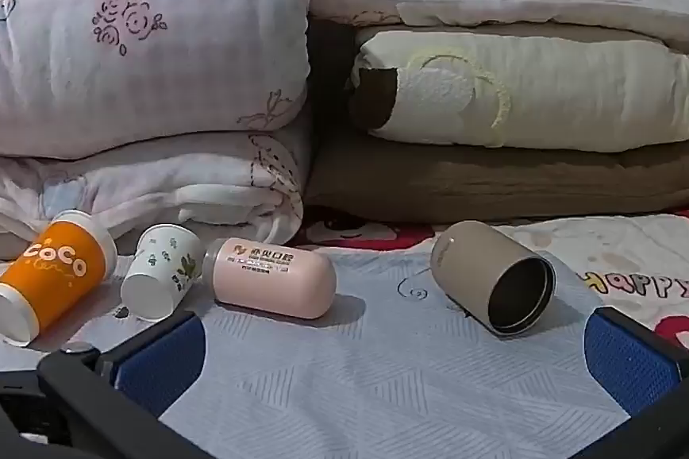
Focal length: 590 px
How far from the orange cup at column 71, row 259 is the stiffer tan cylindrical cup at column 494, row 276? A rough figure will do. 15 inches.
How about the stiffer tan cylindrical cup at column 494, row 276, does it exceed 1 inch across? True or false? True.
